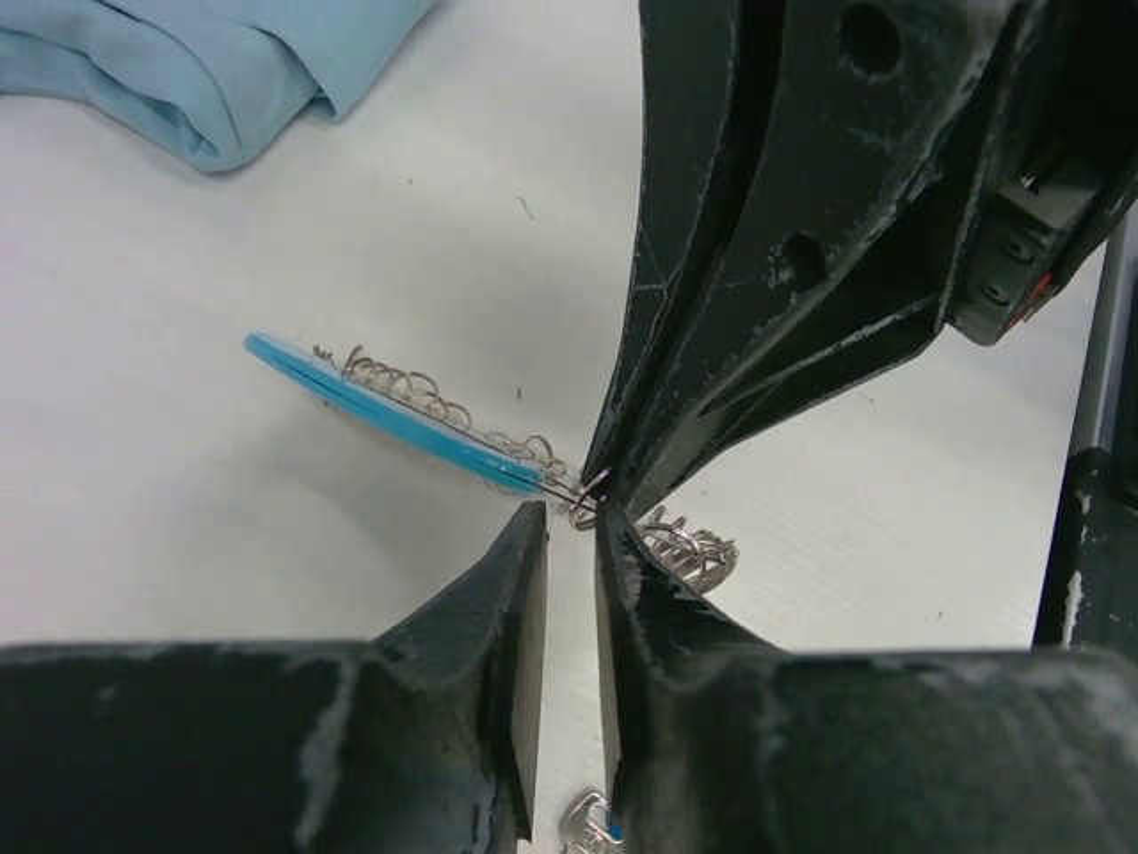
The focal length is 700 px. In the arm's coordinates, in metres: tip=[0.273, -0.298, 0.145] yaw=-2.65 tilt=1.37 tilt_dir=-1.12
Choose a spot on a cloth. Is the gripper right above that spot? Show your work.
Cloth: at (207, 75)
Going straight down, the gripper lands at: (516, 634)
Offset right in the picture ≈ -0.143 m
Offset up in the picture ≈ 0.215 m
Picture right, in the arm's axes = (cos(yaw), sin(yaw)) = (cos(-2.65), sin(-2.65)) = (-0.882, -0.472)
Picture up, in the arm's axes = (-sin(yaw), cos(yaw)) = (0.472, -0.882)
Move = offset right × picture right + offset up × picture up = -0.143 × (-0.882, -0.472) + 0.215 × (0.472, -0.882) = (0.228, -0.122) m
New position = tip + move = (0.273, -0.298) + (0.228, -0.122) = (0.501, -0.420) m
Distance to move = √(0.228² + (-0.122)²) = 0.259 m
Lined up (within 0.02 m)? 0.259 ≥ 0.02, so no
